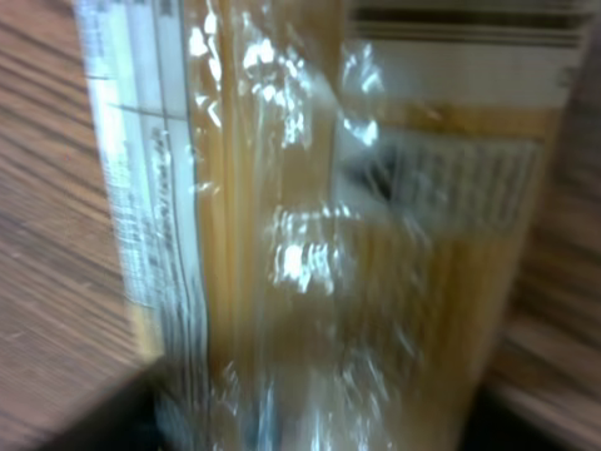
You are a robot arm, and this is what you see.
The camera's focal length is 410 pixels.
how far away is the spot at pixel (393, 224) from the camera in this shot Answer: 2.6 inches
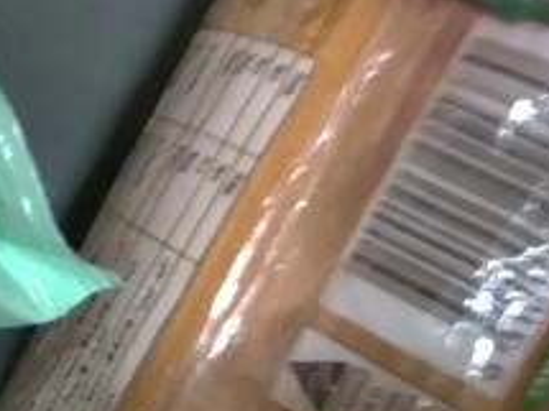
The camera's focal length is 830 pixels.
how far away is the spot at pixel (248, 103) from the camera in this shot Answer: 4.8 inches
